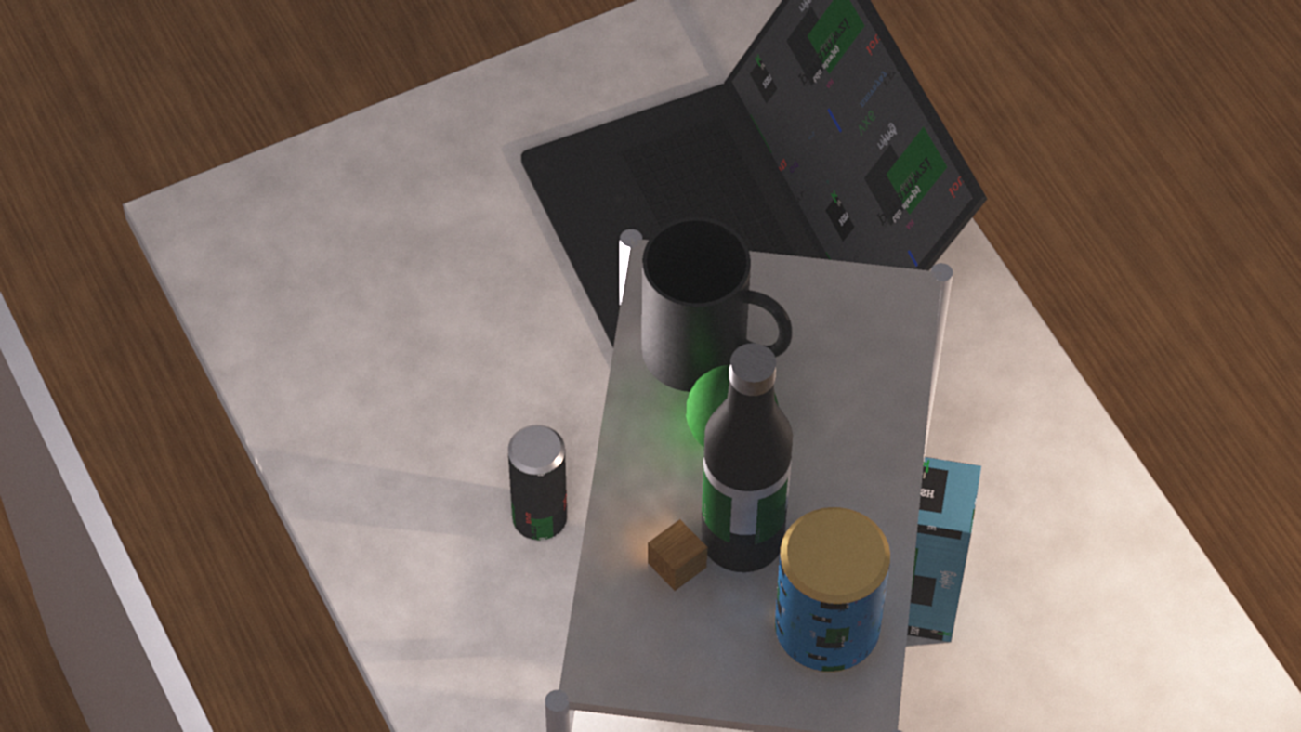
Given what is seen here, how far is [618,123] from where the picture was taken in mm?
3264

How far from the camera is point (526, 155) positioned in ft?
10.63

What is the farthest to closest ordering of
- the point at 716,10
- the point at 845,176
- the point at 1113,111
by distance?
the point at 1113,111
the point at 716,10
the point at 845,176

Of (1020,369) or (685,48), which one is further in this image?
(685,48)

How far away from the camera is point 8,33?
4.37m

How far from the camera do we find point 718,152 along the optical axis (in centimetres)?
324.3

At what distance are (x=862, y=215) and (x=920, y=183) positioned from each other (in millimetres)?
89

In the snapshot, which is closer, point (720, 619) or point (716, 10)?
point (720, 619)

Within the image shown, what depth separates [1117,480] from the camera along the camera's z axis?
3052 mm

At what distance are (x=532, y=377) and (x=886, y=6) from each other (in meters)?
1.46

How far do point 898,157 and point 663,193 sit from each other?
26.7 cm

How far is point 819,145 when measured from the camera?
124.95 inches

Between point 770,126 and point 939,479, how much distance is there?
0.56m

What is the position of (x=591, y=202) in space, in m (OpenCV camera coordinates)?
(-0.060, -0.167, 3.210)

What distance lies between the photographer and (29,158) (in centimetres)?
425.3

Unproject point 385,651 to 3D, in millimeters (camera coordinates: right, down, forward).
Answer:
(-248, 267, 2949)

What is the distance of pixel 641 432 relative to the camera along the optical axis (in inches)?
90.72
